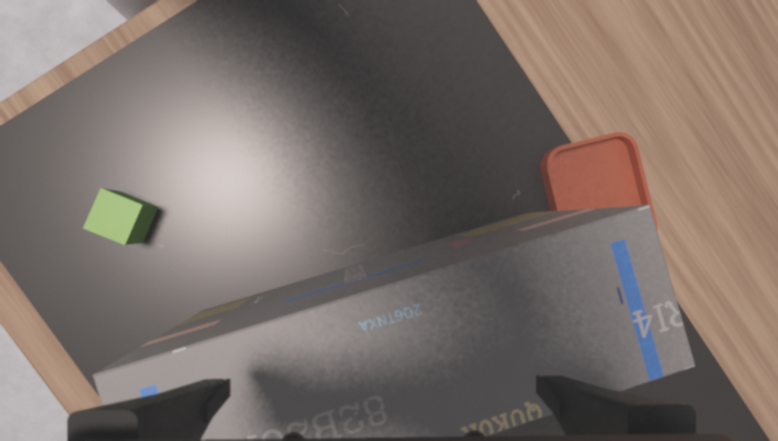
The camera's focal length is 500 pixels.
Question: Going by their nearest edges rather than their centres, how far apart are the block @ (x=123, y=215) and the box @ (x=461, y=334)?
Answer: 55 mm.

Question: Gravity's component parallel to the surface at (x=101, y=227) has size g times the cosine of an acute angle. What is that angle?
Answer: 90°.

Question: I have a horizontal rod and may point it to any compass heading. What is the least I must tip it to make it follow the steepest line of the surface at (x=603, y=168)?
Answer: 0°.

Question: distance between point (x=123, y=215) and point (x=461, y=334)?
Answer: 209 mm.

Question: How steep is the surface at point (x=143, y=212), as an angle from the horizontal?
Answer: 89°.

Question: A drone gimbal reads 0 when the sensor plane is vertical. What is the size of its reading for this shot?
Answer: 85°.

